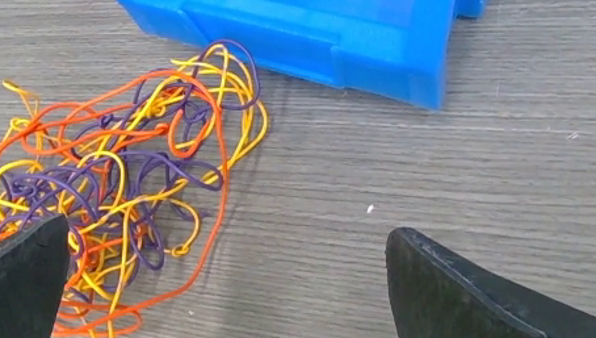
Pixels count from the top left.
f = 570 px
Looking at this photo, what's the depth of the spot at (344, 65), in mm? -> In this image, the depth of the spot at (344, 65) is roughly 228 mm.
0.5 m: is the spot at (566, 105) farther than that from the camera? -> no
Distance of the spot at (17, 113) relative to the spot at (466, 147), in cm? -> From the spot at (466, 147) to the spot at (17, 113) it is 25 cm.
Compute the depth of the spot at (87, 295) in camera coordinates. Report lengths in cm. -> The spot at (87, 295) is at a depth of 25 cm.
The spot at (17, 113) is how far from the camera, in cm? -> The spot at (17, 113) is at a depth of 32 cm.
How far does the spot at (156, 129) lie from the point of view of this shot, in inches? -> Relative to the camera, the spot at (156, 129) sits at a depth of 10 in.
